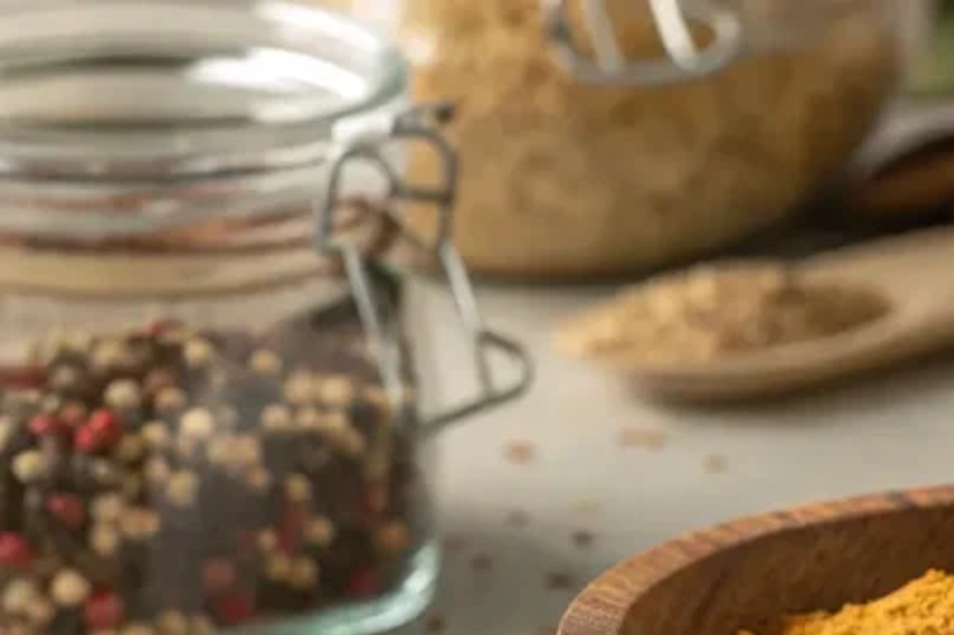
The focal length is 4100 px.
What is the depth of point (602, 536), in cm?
82.0
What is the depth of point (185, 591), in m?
0.738
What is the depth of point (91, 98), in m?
0.786
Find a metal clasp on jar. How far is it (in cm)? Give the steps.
Location: (434, 245)
Opposite edges: (368, 112), (465, 418)
Size in pixels = √((465 - 368)² + (418 - 112)²) = 321 px
Real size ≈ 5.9 cm
Distance = focal length · real size / size in pixels = 4100 · 5.9 / 321 = 75.4 cm
